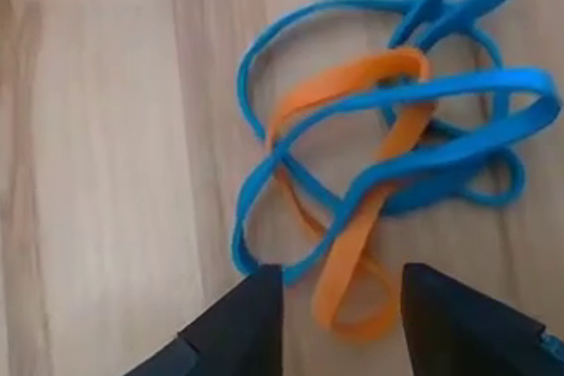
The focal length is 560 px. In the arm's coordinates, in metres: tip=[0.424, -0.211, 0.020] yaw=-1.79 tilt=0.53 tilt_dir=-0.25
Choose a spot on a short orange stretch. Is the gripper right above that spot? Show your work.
Short orange stretch: at (351, 78)
Going straight down, the gripper lands at: (337, 298)
Gap right in the image ≈ 0.003 m
Gap up in the image ≈ 0.049 m
Image right, in the arm's axes = (cos(yaw), sin(yaw)) = (cos(-1.79), sin(-1.79)) = (-0.217, -0.976)
Image up, in the arm's axes = (-sin(yaw), cos(yaw)) = (0.976, -0.217)
Move = gap right × image right + gap up × image up = 0.003 × (-0.217, -0.976) + 0.049 × (0.976, -0.217) = (0.047, -0.014) m
Goal = tip + move = (0.424, -0.211) + (0.047, -0.014) = (0.471, -0.225) m
Distance to move = √(0.047² + (-0.014)²) = 0.049 m
Lined up (within 0.02 m)? 0.049 ≥ 0.02, so no
